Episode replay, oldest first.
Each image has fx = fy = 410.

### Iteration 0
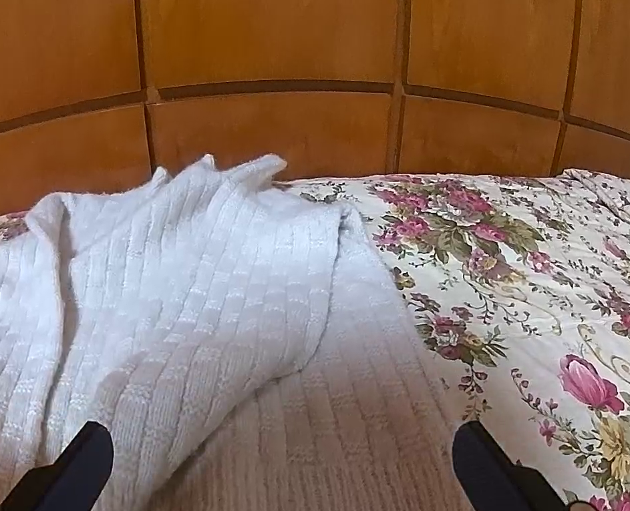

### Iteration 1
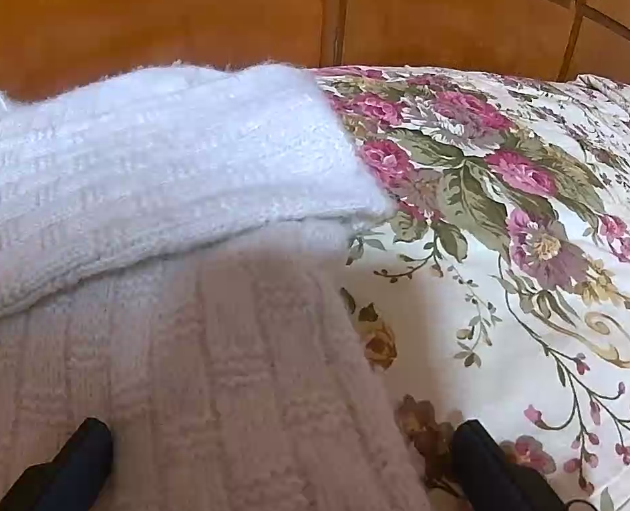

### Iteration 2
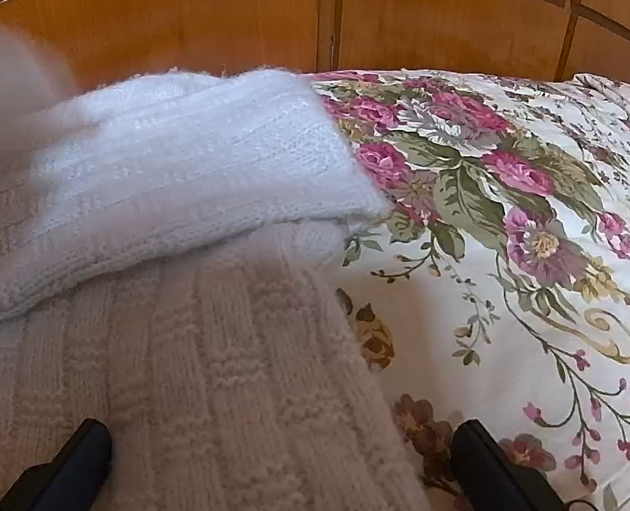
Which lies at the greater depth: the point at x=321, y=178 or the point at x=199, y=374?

the point at x=321, y=178

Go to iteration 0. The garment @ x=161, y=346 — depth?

9.2 inches

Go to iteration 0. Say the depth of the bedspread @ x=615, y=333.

12.6 inches

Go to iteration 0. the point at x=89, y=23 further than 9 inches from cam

yes

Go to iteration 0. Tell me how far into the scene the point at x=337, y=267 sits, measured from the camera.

13.9 inches

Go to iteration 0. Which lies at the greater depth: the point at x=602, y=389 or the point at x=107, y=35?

the point at x=107, y=35

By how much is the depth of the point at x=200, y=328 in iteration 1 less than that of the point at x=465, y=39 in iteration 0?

18.4 inches

